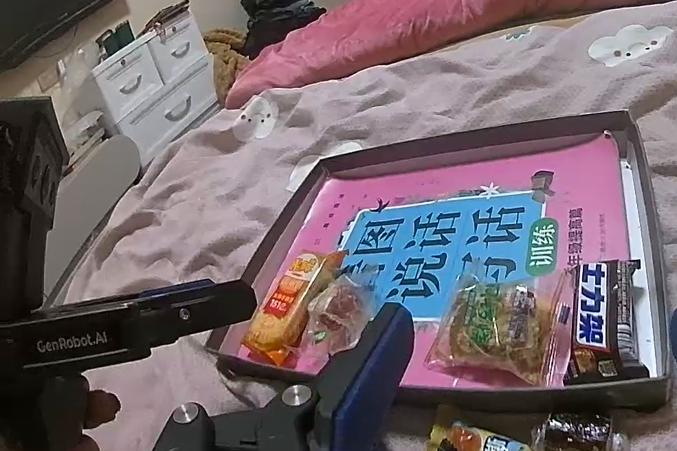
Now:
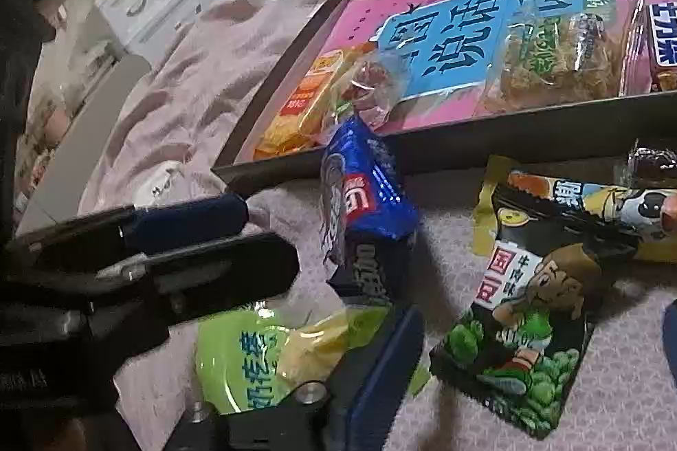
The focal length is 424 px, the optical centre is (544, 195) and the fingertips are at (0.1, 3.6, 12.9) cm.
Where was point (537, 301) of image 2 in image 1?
out of view
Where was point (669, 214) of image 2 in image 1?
out of view
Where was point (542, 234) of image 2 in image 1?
out of view
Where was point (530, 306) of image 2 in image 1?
out of view
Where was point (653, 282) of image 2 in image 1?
out of view
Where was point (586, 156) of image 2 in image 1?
[515, 411]
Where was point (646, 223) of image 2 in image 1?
out of view
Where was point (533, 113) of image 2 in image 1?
[468, 390]
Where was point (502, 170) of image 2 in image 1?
[448, 417]
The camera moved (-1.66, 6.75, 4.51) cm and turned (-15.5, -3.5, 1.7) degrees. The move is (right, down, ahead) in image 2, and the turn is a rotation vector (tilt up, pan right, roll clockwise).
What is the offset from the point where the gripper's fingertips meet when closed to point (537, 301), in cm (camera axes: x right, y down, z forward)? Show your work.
In image 1: out of view, so can't triangulate
Depth ~ 11.9 cm
Right of the camera = (x - centre x) * depth / focal length = (537 - 544) * 11.9 / 424 = -0.2 cm
Down from the camera = (y - centre y) * depth / focal length = (301 - 195) * 11.9 / 424 = 3.0 cm
From the fingertips = (right, down, depth) - fingertips = (-0.2, 3.0, 11.9) - (0.1, 3.6, 12.9) = (-0.3, -0.6, -1.0) cm
Is that point where the fingertips would close? yes
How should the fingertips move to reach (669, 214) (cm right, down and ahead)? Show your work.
In image 1: out of view, so can't triangulate
Depth ~ 11.5 cm
Right of the camera = (x - centre x) * depth / focal length = (669 - 544) * 11.5 / 424 = 3.4 cm
Down from the camera = (y - centre y) * depth / focal length = (214 - 195) * 11.5 / 424 = 0.5 cm
From the fingertips = (right, down, depth) - fingertips = (3.4, 0.5, 11.5) - (0.1, 3.6, 12.9) = (3.3, -3.1, -1.4) cm
Is that point where the fingertips would close? no
